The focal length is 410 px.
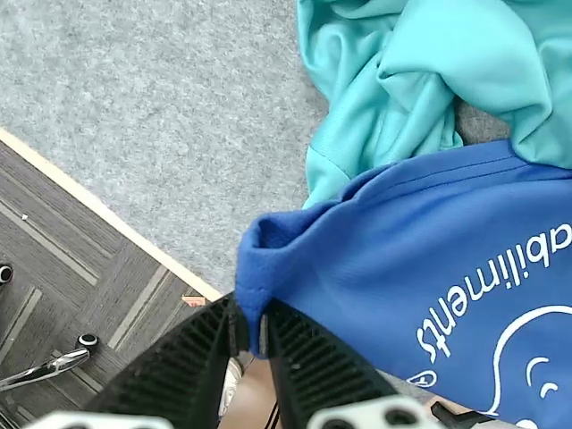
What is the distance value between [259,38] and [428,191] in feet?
0.456

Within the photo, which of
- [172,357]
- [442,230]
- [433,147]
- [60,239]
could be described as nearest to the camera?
[172,357]

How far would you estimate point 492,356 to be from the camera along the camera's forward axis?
216 millimetres

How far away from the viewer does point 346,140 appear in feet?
0.750

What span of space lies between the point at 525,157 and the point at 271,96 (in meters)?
0.146

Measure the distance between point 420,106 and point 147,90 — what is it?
173 mm

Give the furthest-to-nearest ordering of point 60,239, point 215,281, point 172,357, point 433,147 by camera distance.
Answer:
1. point 60,239
2. point 215,281
3. point 433,147
4. point 172,357

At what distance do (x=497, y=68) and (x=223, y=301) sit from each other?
0.167 m

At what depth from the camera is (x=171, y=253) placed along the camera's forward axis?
11.66 inches

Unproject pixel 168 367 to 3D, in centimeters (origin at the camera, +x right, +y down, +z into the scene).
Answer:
(-2.4, 3.5, 9.0)

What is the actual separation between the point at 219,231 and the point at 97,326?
0.971 metres

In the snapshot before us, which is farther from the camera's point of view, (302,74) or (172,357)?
(302,74)

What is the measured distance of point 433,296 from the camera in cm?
20.0

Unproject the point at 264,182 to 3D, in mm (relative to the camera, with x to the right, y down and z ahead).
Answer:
(-8, -19, 270)

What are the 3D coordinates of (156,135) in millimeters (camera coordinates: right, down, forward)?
(-82, -51, 278)

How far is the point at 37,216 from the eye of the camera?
3.482 ft

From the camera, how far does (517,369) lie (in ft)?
0.722

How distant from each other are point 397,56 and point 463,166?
0.064 meters

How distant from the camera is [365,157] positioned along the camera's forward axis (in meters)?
0.234

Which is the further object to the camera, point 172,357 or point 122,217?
point 122,217

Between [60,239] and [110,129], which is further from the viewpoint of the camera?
[60,239]

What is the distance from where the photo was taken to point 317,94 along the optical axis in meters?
0.250

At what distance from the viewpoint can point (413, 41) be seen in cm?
20.2
